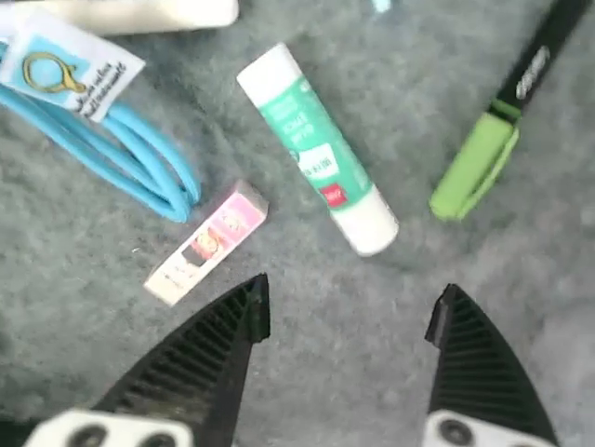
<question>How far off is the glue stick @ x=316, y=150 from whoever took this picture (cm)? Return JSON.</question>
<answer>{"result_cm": 14.7}</answer>
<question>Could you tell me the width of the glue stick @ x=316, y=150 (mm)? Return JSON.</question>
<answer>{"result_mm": 19}</answer>
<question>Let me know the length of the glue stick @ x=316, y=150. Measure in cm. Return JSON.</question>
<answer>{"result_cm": 8.3}</answer>
